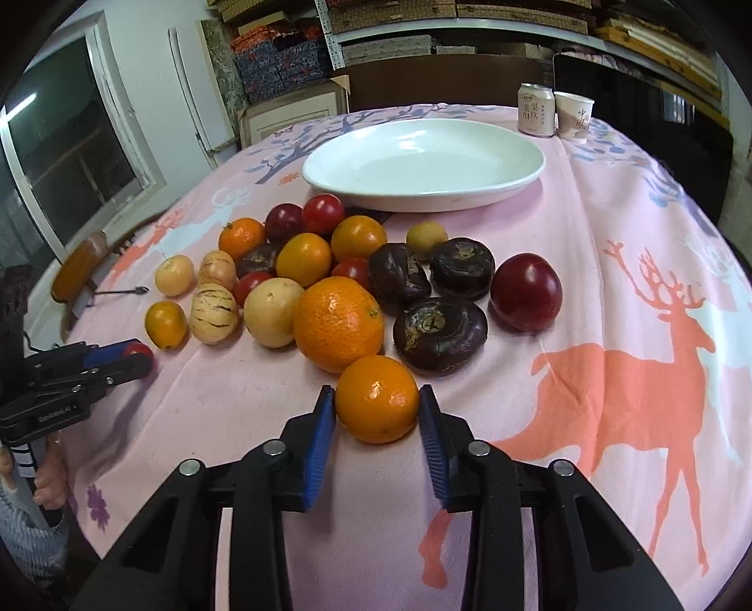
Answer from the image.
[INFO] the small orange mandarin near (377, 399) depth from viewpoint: 4 inches
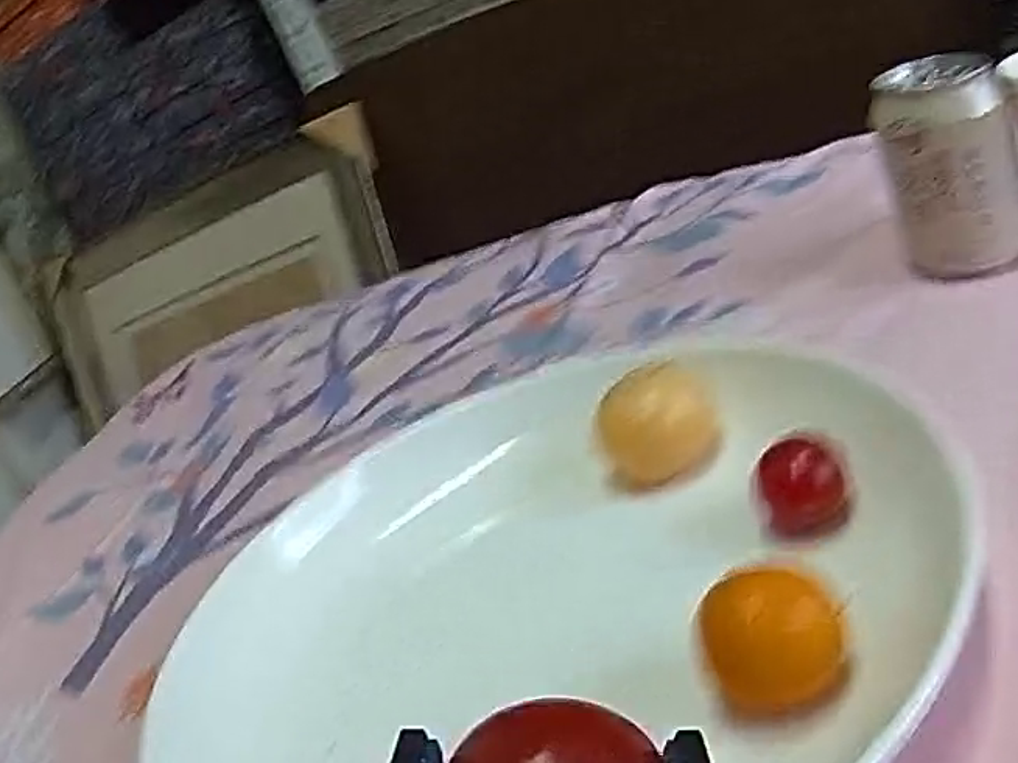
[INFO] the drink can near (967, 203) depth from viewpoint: 14 inches
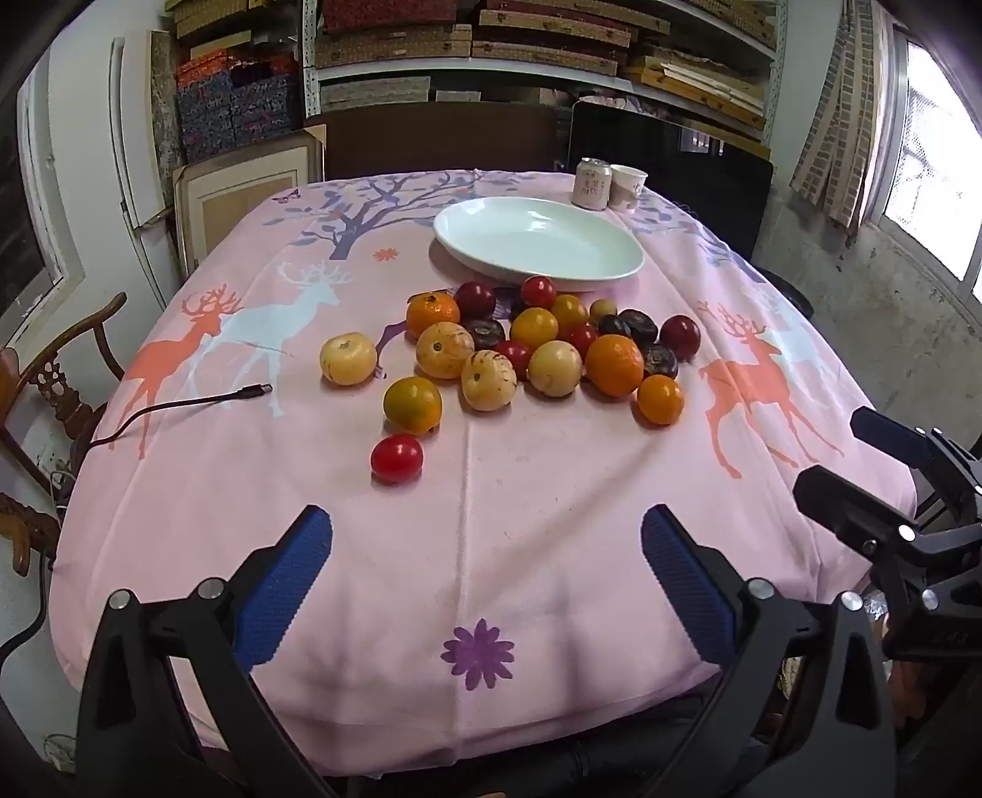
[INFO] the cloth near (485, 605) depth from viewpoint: 7 inches
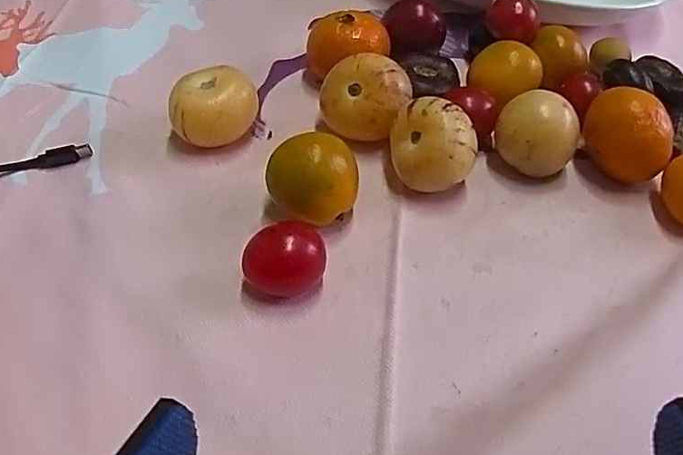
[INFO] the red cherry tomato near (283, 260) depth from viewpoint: 8 inches
